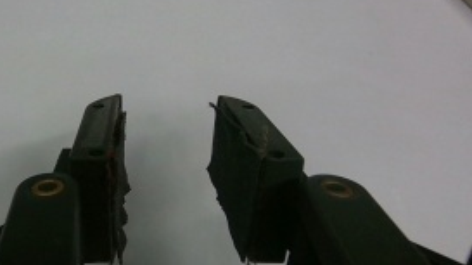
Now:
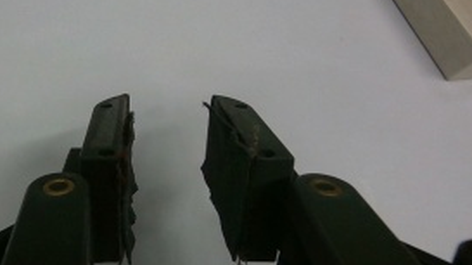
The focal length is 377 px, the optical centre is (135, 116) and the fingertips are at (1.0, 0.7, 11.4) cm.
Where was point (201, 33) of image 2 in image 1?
[212, 41]
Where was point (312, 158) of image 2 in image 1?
[332, 167]
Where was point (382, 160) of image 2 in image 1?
[408, 170]
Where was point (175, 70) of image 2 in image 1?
[184, 76]
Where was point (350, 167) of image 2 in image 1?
[377, 176]
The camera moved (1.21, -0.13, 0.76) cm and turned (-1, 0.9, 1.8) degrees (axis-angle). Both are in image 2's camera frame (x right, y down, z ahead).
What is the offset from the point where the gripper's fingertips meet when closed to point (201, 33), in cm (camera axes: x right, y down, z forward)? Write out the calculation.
Match in image 1: (212, 41)
Lens distortion: small
Without the rotation = (212, 41) rotated by (1, -0.9, -1.8) degrees = (204, 32)
Shift in x = 204 - 201 = 3 px, too small to triangulate
Depth: about 19.5 cm
Right of the camera = (x - centre x) * depth / focal length = (201 - 135) * 19.5 / 377 = 3.4 cm
Down from the camera = (y - centre y) * depth / focal length = (33 - 116) * 19.5 / 377 = -4.3 cm
From the fingertips = (right, down, depth) - fingertips = (3.4, -4.3, 19.5) - (1.0, 0.7, 11.4) = (2.4, -5.0, 8.1) cm
Between the fingers? no
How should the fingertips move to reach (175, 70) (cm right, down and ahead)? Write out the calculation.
Match in image 1: (184, 76)
Lens distortion: small
Without the rotation = (184, 76) rotated by (1, -0.9, -1.8) degrees = (177, 68)
Shift in x = 177 - 175 = 2 px, too small to triangulate
Depth: about 18.1 cm
Right of the camera = (x - centre x) * depth / focal length = (175 - 135) * 18.1 / 377 = 1.9 cm
Down from the camera = (y - centre y) * depth / focal length = (70 - 116) * 18.1 / 377 = -2.2 cm
From the fingertips = (right, down, depth) - fingertips = (1.9, -2.2, 18.1) - (1.0, 0.7, 11.4) = (0.9, -2.9, 6.7) cm
Between the fingers? no
